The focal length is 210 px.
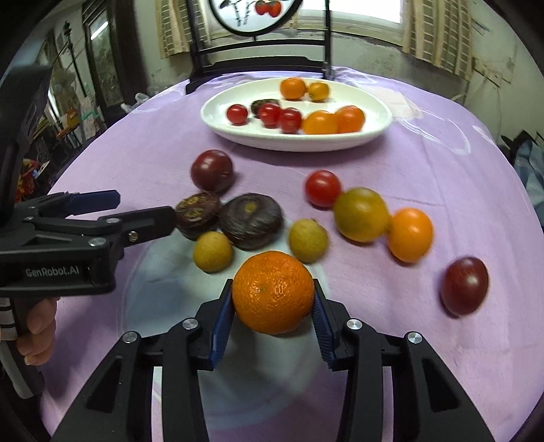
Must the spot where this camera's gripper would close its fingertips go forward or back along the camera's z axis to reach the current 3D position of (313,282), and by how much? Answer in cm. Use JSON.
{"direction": "back", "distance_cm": 2.2}

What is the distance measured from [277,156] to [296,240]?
117 millimetres

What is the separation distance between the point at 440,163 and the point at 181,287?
310mm

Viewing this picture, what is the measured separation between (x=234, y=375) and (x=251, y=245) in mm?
87

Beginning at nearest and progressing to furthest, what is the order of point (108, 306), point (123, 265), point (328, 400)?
point (328, 400), point (108, 306), point (123, 265)

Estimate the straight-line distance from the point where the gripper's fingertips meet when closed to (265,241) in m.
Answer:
0.03

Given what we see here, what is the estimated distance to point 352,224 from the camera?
0.13m

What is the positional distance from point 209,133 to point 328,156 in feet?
0.54

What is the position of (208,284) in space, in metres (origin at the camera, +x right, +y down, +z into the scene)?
(-0.045, 0.036, 0.136)

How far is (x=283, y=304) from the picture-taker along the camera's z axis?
0.09 m

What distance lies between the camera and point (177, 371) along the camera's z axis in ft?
0.16

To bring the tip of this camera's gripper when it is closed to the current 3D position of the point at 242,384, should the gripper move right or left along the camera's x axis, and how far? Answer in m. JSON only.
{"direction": "left", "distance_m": 0.019}

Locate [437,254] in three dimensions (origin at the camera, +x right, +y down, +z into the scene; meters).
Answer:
(0.135, 0.018, 0.133)

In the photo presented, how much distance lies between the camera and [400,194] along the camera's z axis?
17.2 cm

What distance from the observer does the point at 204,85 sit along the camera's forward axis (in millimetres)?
445

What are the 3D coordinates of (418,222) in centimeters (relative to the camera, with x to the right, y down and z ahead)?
(9.6, -0.6, 11.5)

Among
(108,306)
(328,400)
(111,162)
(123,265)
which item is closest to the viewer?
(328,400)

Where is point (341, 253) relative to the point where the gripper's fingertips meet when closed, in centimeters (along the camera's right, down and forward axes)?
(4.7, -2.1, 1.4)

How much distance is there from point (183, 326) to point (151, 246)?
114 mm

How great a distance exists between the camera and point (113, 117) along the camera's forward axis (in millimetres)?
1174

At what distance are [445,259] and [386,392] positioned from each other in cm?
11.3

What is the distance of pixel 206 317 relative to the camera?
0.270 ft

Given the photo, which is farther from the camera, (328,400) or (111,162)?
(111,162)

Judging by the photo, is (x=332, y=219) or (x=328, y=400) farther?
(x=332, y=219)

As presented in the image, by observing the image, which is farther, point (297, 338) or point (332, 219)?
point (332, 219)

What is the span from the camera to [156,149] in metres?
0.25

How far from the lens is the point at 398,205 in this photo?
0.541ft
